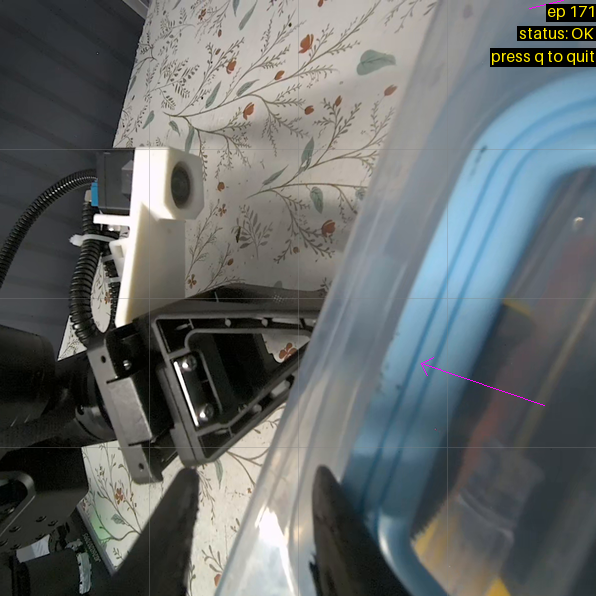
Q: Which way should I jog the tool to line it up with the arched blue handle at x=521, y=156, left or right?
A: right
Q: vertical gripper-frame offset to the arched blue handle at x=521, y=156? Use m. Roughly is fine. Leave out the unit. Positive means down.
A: -0.08
